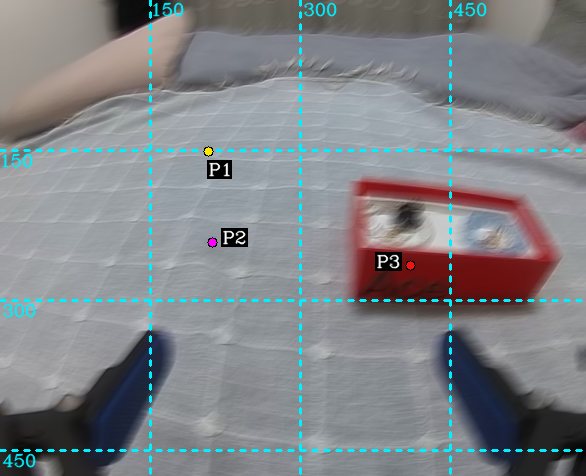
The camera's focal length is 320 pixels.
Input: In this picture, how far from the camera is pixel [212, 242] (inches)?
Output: It's about 12.0in away.
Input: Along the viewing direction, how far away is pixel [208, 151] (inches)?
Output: Somewhere near 17.8in.
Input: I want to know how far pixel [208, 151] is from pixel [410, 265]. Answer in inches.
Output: About 13.7in.
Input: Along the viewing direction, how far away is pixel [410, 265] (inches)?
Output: Depth: 8.7in.
